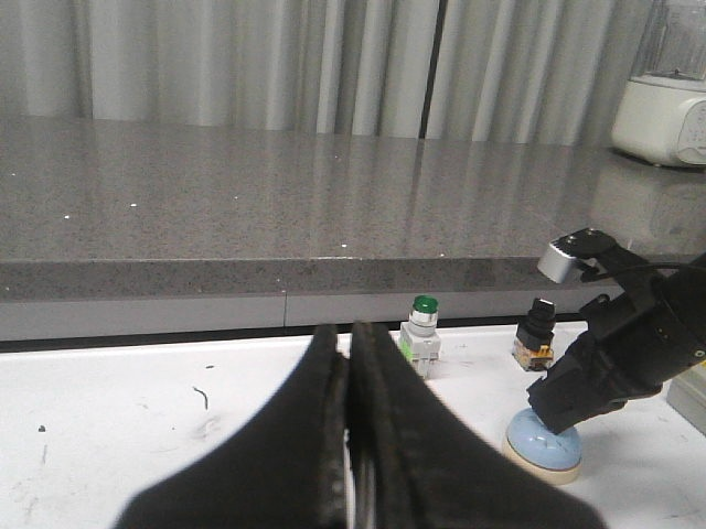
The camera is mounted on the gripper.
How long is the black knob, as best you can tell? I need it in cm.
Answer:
Probably 7.7 centimeters.
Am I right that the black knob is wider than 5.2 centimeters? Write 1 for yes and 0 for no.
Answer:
0
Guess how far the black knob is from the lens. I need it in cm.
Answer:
I'd estimate 56.4 centimeters.
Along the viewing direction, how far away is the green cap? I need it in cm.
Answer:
Looks like 52.4 centimeters.
